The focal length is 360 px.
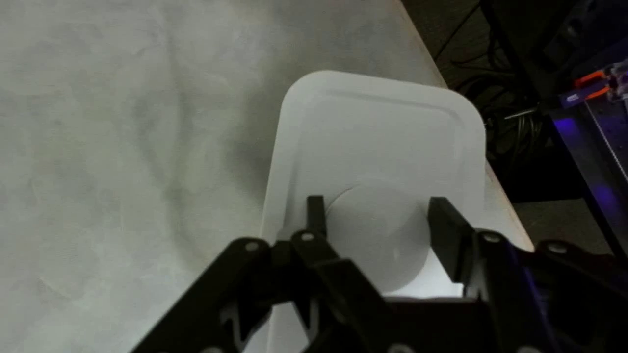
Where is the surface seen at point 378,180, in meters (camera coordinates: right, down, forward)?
(0.031, 0.001, 0.176)

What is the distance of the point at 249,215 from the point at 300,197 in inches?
6.30

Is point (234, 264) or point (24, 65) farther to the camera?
point (24, 65)

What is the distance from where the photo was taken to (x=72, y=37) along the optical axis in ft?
1.017

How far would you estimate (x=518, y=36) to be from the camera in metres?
0.451

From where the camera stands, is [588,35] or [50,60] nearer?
[50,60]

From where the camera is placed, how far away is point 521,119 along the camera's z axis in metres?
0.480

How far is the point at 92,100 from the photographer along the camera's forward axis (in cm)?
30.7

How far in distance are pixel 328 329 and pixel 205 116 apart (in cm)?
27.7

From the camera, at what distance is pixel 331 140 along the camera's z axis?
174mm

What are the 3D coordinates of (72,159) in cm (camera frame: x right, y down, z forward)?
(-20.0, -1.5, 29.7)

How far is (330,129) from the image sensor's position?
174 millimetres

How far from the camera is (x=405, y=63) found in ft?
1.251

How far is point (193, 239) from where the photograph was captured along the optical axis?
1.020 ft

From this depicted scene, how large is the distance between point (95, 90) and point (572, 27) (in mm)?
527

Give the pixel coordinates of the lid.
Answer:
(379, 139)

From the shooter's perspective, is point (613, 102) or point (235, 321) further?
point (613, 102)

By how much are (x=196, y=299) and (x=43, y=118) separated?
0.957 feet
